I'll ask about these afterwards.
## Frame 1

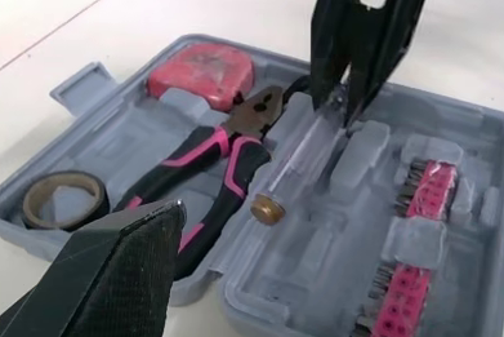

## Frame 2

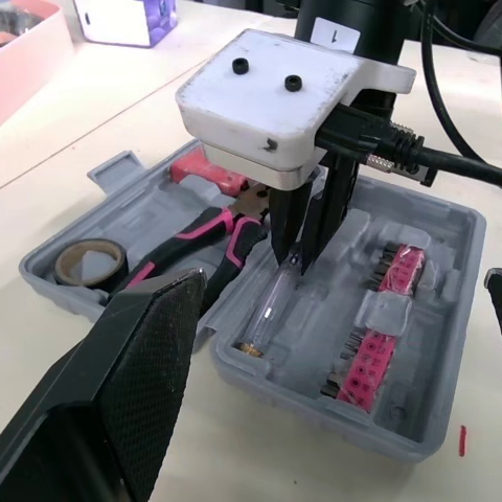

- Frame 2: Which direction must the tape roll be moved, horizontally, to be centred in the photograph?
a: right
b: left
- a
